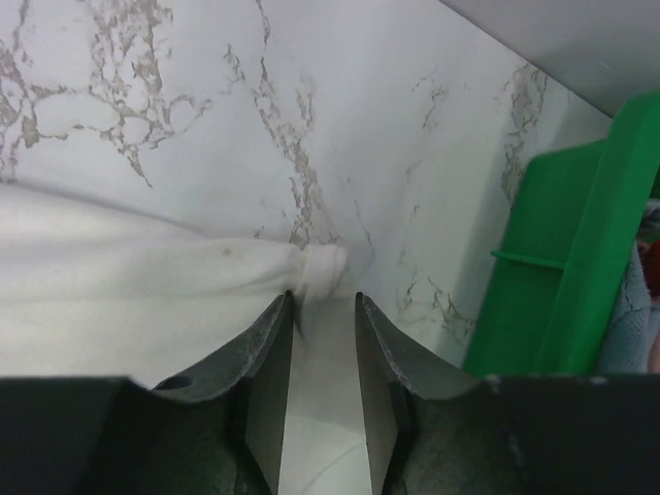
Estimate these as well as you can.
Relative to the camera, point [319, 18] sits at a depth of 147 millimeters.
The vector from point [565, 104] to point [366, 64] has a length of 97 millimeters.
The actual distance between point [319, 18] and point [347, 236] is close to 82 millimeters.
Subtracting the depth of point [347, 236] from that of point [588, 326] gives -42 millimeters.
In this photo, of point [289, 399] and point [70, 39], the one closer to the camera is point [70, 39].
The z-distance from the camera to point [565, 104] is 181 millimeters.
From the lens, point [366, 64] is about 154 millimeters away.
